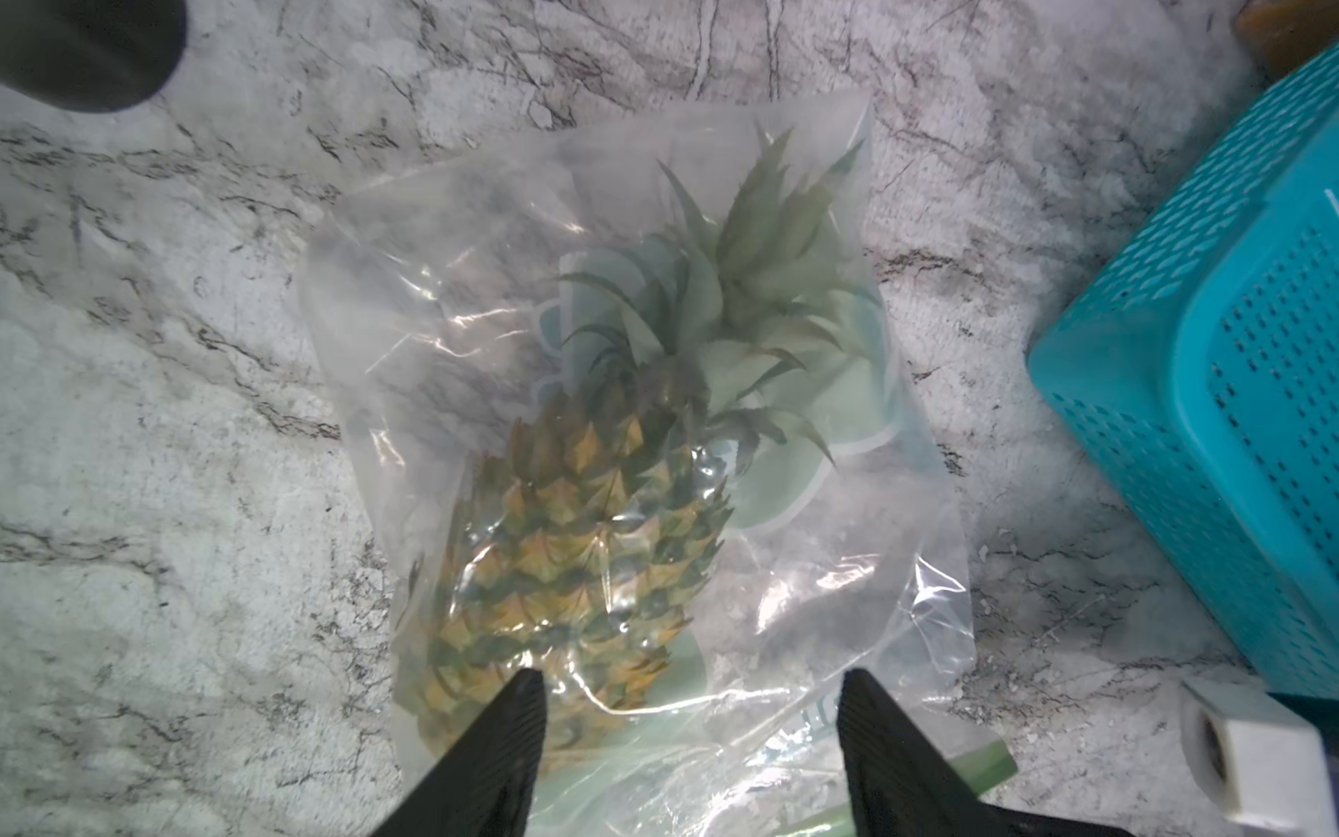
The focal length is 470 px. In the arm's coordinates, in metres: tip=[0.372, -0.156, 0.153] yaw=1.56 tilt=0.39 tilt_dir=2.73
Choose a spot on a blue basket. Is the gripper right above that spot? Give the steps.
Blue basket: at (1183, 367)
Spot straight below the gripper: (639, 500)
Gap right in the image ~ 0.165 m
Gap up in the image ~ 0.062 m
Image right, in the arm's axes = (cos(yaw), sin(yaw)) = (cos(1.56), sin(1.56)) = (0.011, 1.000)
Image up, in the arm's axes = (-sin(yaw), cos(yaw)) = (-1.000, 0.011)
Move = gap right * image right + gap up * image up = 0.165 * (0.011, 1.000) + 0.062 * (-1.000, 0.011) = (-0.060, 0.166) m
New position = tip + move = (0.372, -0.156) + (-0.060, 0.166) = (0.312, 0.010) m
Length of the move = sqrt((-0.060)**2 + 0.166**2) = 0.177 m
Lined up (within 0.02 m)? 0.177 >= 0.02, so no
